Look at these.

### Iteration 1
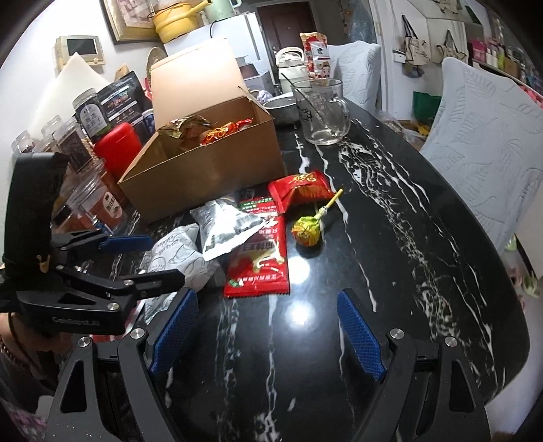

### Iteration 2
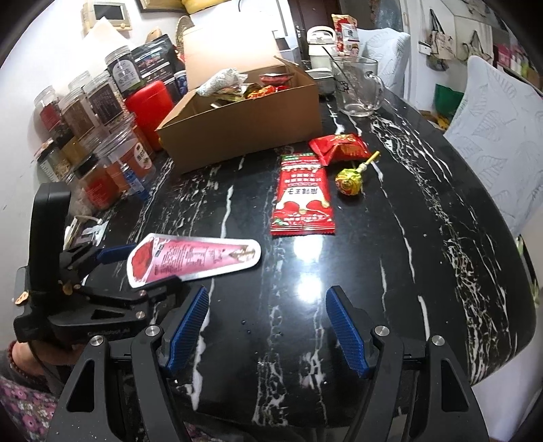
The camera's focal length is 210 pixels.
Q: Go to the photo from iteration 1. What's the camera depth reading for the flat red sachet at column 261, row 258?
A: about 0.199 meters
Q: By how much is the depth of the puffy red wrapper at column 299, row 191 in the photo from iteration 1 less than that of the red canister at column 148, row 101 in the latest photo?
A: 0.090 meters
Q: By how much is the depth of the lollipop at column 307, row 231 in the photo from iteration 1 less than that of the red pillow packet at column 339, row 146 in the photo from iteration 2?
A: 0.034 meters
